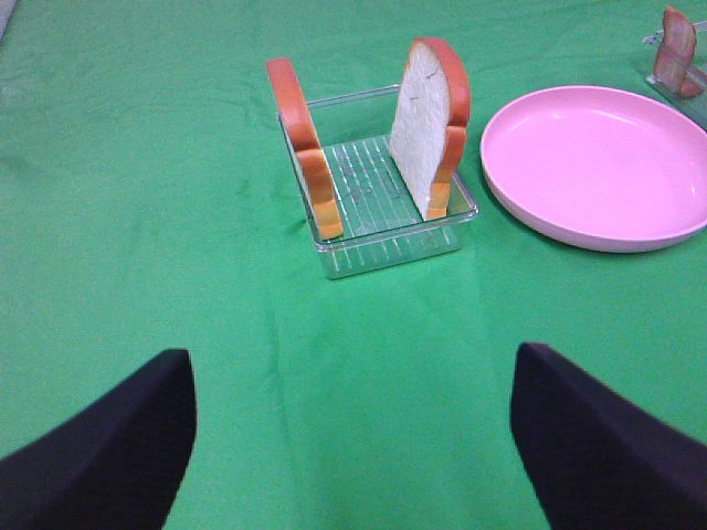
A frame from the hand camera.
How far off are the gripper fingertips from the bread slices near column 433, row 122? The gap is 34 centimetres.
